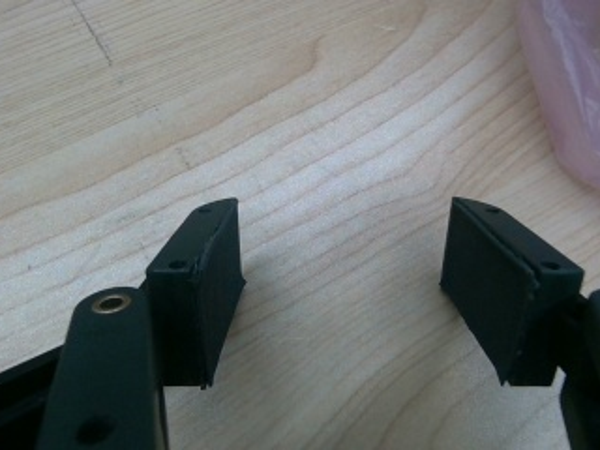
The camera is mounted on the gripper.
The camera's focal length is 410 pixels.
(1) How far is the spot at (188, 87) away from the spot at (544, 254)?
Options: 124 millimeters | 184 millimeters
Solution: 124 millimeters
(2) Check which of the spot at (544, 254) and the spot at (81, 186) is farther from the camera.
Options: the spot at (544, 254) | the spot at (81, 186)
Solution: the spot at (81, 186)
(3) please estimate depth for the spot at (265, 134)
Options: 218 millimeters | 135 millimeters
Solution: 135 millimeters
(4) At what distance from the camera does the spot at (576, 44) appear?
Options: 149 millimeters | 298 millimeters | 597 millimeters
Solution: 149 millimeters
